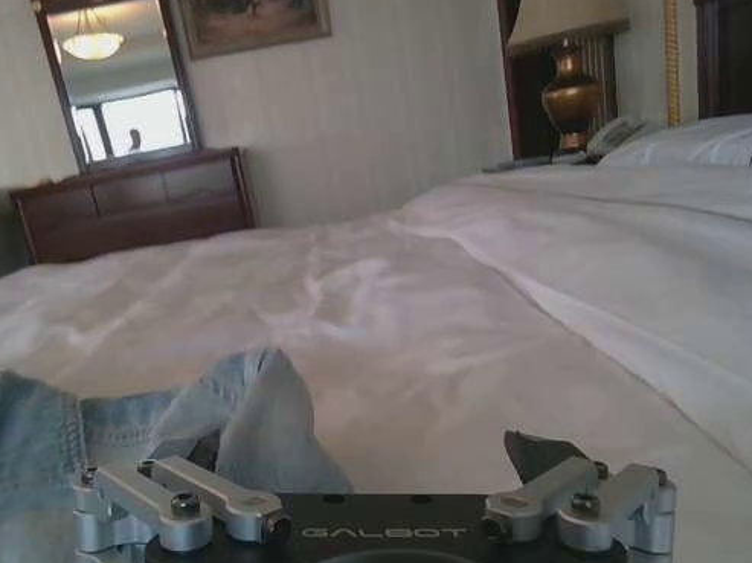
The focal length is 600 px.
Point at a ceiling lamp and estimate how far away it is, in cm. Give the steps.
Position in the image: (92, 45)
Edge pixels: (76, 27), (108, 57)
Apparent size = √((108 − 76)² + (57 − 27)²) = 44 px
True size ≈ 22.4 cm
Depth = focal length × true size / apparent size = 600 × 22.4 / 44 = 305.5 cm
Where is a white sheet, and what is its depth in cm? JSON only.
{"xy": [604, 308], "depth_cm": 46.2}
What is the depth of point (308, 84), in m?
3.380
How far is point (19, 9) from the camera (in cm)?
316.3
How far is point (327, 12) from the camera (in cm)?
329.0
